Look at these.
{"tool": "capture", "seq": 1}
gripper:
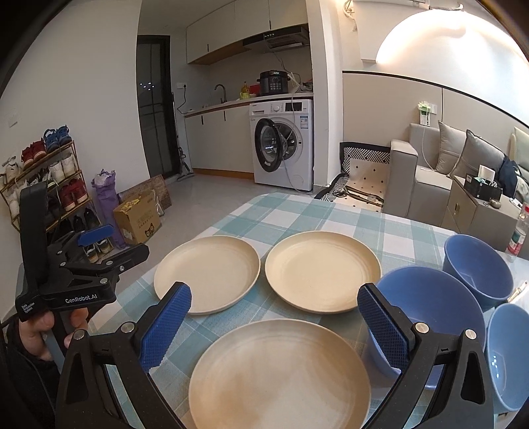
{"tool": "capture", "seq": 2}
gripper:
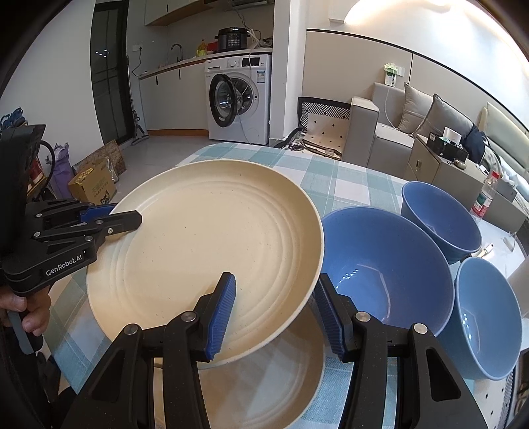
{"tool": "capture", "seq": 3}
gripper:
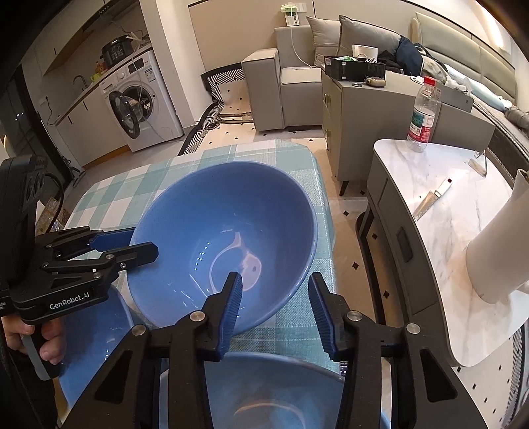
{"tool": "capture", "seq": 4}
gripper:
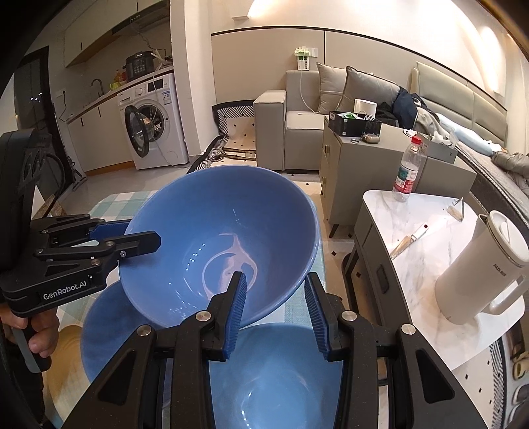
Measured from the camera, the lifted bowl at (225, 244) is 0.213 meters away.
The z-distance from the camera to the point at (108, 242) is 0.108 meters.
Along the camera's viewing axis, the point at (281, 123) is 1.108 meters out.
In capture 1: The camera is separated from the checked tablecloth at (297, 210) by 0.545 meters.
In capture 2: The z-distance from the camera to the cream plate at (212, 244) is 0.160 meters.
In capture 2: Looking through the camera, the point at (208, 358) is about 0.065 meters away.
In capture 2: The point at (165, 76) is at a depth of 1.484 meters.
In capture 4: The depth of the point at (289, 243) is 0.174 meters.
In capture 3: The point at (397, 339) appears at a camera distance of 0.061 meters.
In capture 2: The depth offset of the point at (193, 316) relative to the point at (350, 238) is -0.149 meters.
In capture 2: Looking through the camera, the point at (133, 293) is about 0.125 meters away.
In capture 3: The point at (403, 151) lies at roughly 0.442 meters from the camera.
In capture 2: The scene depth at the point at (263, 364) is 0.163 meters.
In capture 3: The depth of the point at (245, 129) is 1.296 meters.
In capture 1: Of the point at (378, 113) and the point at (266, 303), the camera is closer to the point at (266, 303).
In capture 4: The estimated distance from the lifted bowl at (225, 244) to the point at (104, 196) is 1.938 meters.
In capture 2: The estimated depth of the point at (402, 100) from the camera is 1.232 meters.
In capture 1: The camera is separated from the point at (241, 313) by 0.277 meters.
